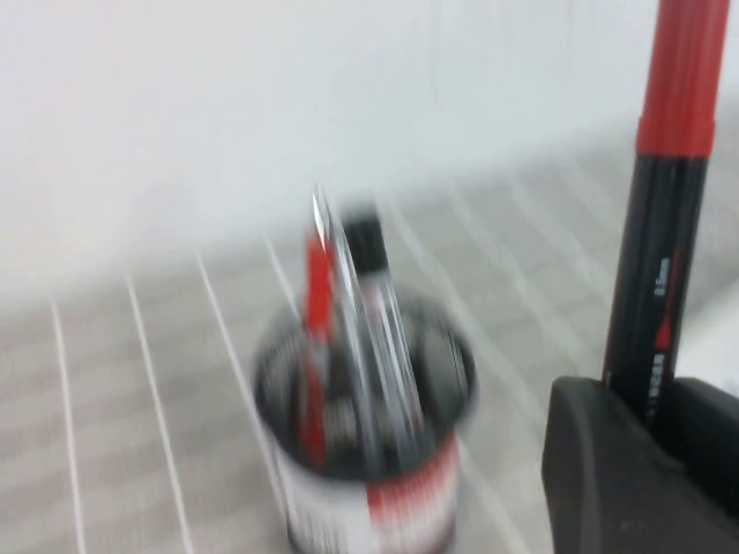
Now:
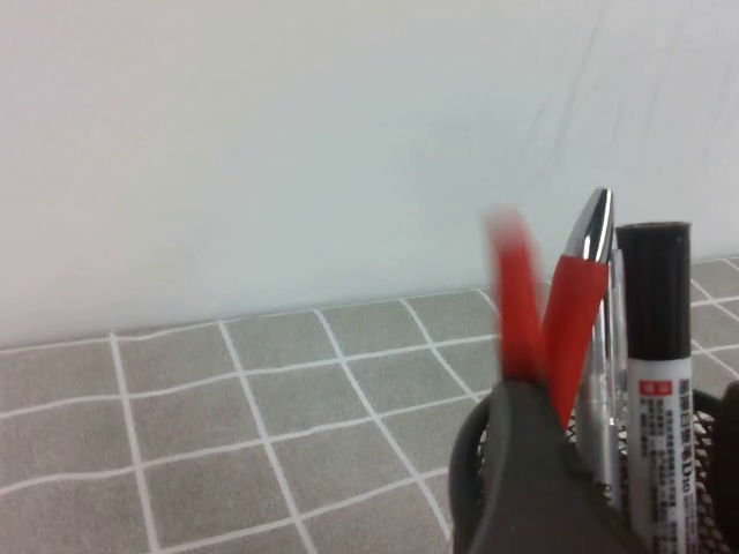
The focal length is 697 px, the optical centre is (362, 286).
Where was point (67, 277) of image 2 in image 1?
[95, 266]
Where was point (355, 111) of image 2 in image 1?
[271, 127]
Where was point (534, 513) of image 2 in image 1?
on the gripper
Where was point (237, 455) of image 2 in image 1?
[215, 375]
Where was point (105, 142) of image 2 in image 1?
[100, 178]
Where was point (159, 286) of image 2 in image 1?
[159, 263]
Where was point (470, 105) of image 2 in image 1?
[360, 106]
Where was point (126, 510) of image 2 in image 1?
[145, 415]
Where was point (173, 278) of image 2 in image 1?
[168, 257]
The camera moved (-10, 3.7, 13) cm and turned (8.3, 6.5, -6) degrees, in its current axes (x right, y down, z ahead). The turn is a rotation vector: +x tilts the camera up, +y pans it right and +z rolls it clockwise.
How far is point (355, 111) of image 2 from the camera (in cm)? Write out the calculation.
Match in image 1: (271, 127)
Lens distortion: small
Corrected for the turn = (271, 127) rotated by (-8.3, -6.5, 6) degrees = (204, 216)
Shift in x = 204 − 355 = -151 px
Pixels from centre = 204 − 362 = -158 px
Depth = (focal length × move right − pixels from centre × move ahead) / shift = (697 × (-10) − (-158) × 13) / (-151) = (-6970 − (-2054)) / (-151) = -4916 / (-151) = 32.6 cm
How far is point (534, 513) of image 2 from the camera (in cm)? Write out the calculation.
Match in image 1: it moves with the camera, so can't triangulate
Depth ≈ 7.9 cm
